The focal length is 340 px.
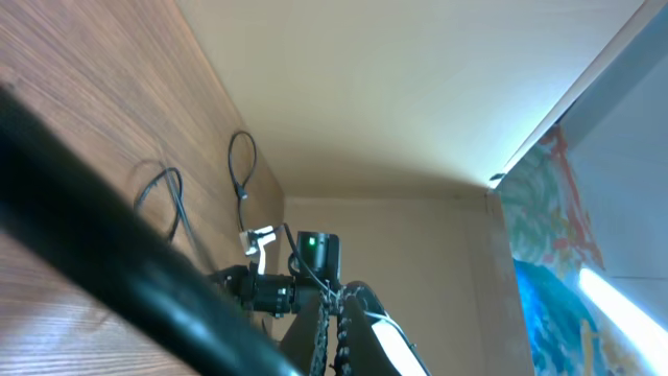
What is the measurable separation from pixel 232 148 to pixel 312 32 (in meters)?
0.320

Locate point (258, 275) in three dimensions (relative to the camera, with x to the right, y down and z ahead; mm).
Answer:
(-110, 124, 484)

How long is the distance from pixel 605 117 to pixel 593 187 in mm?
298

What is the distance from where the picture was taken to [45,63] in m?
0.320

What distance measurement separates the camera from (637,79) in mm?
1231

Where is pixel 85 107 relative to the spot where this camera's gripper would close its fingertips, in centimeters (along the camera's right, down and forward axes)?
(-27.2, -12.3, 27.1)

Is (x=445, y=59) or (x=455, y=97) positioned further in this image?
(x=455, y=97)

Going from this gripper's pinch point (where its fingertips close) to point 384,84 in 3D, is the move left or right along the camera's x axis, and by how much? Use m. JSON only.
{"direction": "right", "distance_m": 0.102}

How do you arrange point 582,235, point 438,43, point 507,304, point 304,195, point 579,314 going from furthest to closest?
point 582,235, point 579,314, point 304,195, point 507,304, point 438,43

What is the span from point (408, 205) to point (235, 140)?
65.7cm

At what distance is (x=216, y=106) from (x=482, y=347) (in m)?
0.969

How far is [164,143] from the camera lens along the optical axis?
20.09 inches

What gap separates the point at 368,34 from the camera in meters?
0.583

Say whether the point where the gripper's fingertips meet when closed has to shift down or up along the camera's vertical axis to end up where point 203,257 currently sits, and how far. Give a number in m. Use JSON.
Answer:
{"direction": "down", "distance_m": 0.094}

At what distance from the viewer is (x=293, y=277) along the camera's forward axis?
50.1 cm

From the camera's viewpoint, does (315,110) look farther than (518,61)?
Yes

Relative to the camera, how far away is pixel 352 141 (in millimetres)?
898

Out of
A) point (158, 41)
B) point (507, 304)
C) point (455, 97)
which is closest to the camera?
point (158, 41)

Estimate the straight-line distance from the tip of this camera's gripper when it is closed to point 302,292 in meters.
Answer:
0.414

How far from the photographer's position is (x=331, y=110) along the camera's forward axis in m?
0.784

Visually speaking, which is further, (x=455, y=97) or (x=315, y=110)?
(x=315, y=110)

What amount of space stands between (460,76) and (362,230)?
0.640 meters

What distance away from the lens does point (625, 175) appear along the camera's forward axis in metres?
1.268

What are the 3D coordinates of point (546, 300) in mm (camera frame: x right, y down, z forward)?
(925, 488, 1468)

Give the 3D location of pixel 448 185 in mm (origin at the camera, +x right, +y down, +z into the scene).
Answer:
(363, -10, 1085)

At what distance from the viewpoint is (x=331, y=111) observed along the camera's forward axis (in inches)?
31.03

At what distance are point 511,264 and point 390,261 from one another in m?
0.382
